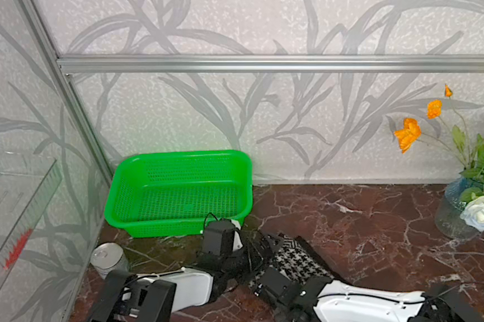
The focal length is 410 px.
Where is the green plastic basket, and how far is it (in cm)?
(149, 193), 120.7 cm
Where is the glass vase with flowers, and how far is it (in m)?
(475, 202), 0.830 m
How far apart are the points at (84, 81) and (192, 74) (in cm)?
26.9
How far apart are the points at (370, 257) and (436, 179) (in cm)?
39.5
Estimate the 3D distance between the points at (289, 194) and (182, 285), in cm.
62.4
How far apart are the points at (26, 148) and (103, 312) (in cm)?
56.7
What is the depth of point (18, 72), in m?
0.861
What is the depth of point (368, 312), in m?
0.589
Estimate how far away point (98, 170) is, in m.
1.186
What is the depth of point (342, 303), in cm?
62.7
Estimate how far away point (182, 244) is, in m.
1.095
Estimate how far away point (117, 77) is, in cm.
100.7
